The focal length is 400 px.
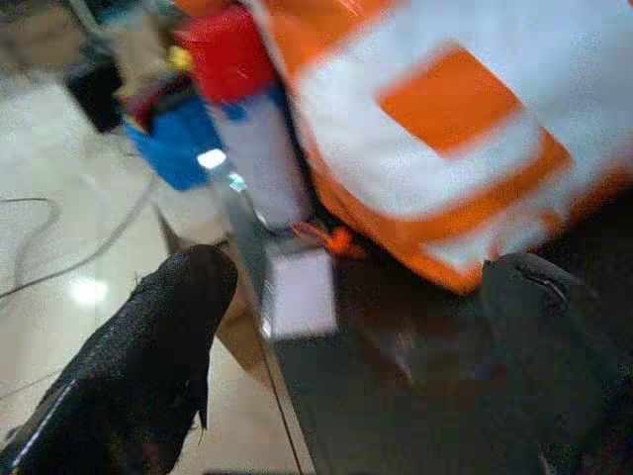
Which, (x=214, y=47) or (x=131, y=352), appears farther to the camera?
(x=214, y=47)

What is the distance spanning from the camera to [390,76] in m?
0.21

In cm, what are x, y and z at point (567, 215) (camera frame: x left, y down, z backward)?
(-17.3, -1.5, -28.0)

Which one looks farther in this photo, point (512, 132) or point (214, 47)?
point (214, 47)

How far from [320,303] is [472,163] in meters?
0.17

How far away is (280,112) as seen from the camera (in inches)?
12.20

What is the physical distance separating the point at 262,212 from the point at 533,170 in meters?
0.24

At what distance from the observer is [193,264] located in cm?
8.4

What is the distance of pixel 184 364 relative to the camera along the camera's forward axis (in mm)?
73

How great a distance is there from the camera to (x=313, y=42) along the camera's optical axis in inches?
8.68

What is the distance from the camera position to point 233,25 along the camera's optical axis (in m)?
0.26

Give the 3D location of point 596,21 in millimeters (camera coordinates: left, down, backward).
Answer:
(-137, -107, -198)

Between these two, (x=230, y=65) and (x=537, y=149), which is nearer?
(x=537, y=149)

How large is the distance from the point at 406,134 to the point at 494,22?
0.217 feet

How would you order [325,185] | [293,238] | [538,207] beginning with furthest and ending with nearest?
[293,238] > [325,185] > [538,207]

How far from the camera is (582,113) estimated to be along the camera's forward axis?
0.23 m

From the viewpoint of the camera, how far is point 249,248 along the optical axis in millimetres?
407

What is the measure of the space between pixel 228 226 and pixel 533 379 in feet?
1.29

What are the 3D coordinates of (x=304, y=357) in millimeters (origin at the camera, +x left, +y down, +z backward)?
(12, 94, -314)

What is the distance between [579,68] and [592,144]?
5.7cm

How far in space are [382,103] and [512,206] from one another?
0.11 m

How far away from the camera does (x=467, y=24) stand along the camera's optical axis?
0.19 metres

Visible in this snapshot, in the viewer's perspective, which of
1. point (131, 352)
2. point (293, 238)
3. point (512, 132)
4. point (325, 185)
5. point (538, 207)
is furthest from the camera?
point (293, 238)
